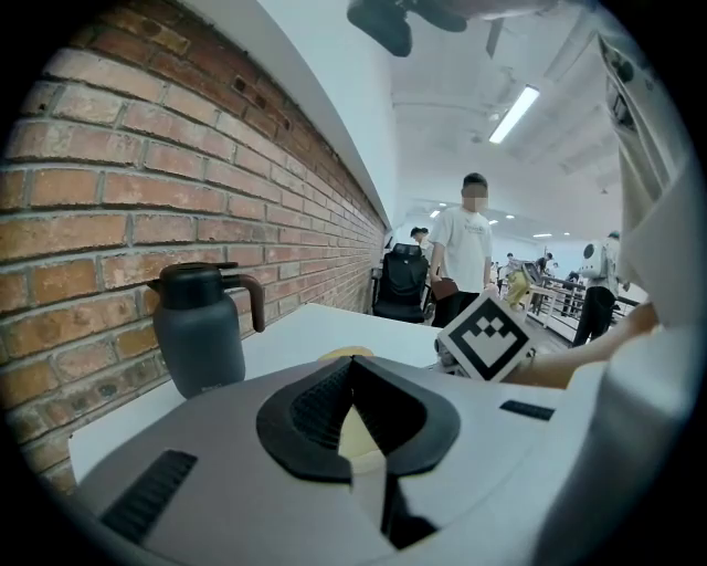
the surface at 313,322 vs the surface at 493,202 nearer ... surface at 313,322
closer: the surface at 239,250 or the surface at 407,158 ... surface at 239,250
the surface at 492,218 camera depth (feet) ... 9.3
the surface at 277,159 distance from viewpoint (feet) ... 1.2
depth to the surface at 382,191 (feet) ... 4.2
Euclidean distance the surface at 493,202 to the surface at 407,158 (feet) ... 6.2
